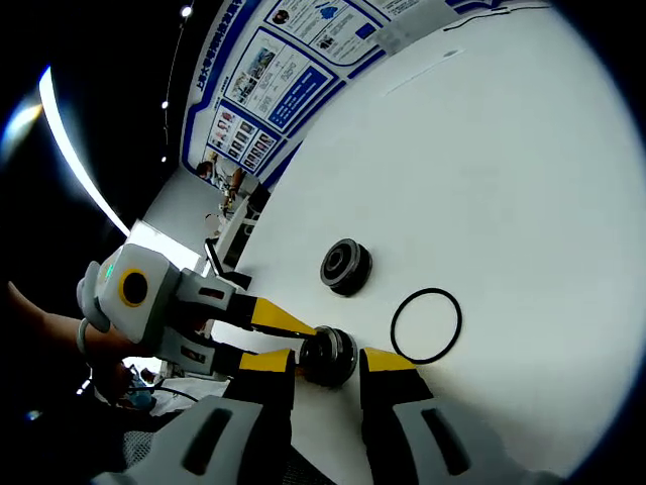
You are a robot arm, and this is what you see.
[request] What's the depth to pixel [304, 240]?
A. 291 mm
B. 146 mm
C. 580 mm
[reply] A. 291 mm
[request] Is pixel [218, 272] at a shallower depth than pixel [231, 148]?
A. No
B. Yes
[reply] B. Yes
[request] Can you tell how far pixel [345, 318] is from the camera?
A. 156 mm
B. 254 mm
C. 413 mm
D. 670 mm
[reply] A. 156 mm
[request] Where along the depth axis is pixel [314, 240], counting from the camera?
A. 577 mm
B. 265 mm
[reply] B. 265 mm
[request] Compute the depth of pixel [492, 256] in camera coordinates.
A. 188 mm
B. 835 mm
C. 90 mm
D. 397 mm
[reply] C. 90 mm
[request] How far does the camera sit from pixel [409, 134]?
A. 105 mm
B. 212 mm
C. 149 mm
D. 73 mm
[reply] B. 212 mm
